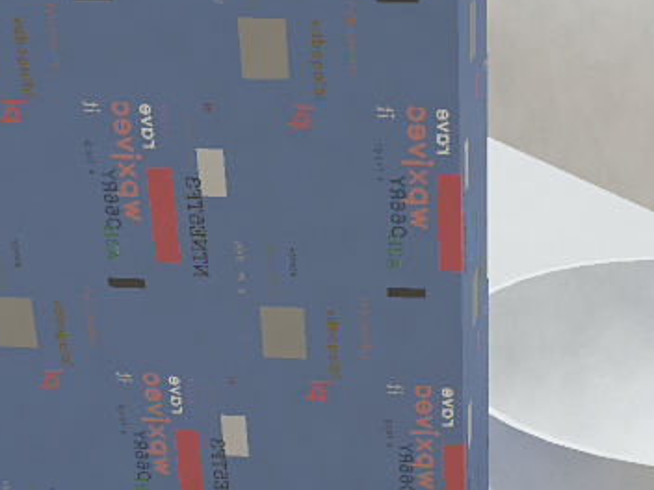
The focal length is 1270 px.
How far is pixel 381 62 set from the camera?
0.874 feet

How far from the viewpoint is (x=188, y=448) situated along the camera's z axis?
1.012ft

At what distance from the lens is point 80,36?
28.0 cm

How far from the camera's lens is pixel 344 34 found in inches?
10.49

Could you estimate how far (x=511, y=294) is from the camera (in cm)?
51.4

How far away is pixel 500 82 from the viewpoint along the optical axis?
143.7 cm

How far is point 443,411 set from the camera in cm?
29.0

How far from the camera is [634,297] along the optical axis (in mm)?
536

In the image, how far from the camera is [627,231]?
2.663ft

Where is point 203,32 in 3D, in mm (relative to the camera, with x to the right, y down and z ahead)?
(-26, -45, 273)
